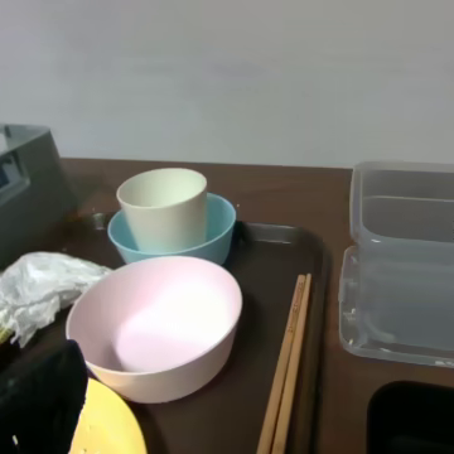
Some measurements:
From the fingertips, the distance to the bowl at 151,320 comes to 26.1 cm.
